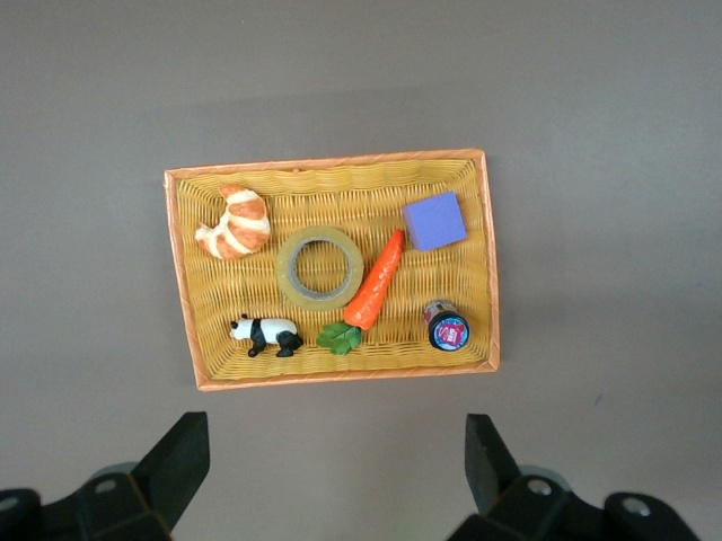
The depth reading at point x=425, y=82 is 579 millimetres.
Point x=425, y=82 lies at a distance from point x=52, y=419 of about 714 millimetres.
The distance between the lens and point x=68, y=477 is 644 millimetres.
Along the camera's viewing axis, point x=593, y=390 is 638 millimetres out.
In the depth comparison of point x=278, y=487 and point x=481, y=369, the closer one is point x=481, y=369.
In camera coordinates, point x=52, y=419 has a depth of 632 millimetres.
